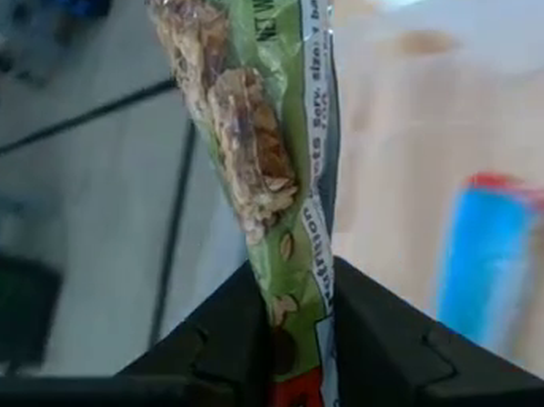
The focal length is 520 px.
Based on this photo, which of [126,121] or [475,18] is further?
[126,121]

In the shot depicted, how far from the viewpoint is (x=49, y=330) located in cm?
251.6

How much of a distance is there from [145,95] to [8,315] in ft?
4.081

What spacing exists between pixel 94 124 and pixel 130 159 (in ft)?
1.800

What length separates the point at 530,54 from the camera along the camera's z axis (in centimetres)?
21.0

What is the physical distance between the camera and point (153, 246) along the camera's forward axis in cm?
199.3

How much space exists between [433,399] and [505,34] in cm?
19.2

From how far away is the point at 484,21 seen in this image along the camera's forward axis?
8.19 inches

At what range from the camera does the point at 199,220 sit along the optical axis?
1813 mm

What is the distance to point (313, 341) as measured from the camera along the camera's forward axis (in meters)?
0.082

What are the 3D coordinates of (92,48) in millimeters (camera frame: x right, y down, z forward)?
(-1073, -928, 2995)

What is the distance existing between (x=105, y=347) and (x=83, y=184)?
0.924 m

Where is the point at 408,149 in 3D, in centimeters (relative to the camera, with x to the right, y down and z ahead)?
(6.2, -2.5, 23.9)

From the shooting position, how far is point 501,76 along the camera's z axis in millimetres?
215

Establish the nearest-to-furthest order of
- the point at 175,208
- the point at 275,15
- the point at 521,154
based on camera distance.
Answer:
the point at 275,15 < the point at 521,154 < the point at 175,208

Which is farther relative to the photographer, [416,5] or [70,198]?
[70,198]

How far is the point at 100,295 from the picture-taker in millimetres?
2208

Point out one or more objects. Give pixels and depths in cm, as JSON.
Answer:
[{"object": "blurred blue bar", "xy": [492, 260], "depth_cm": 17.9}, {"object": "green-and-red bar", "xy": [246, 110], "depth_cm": 8.3}]
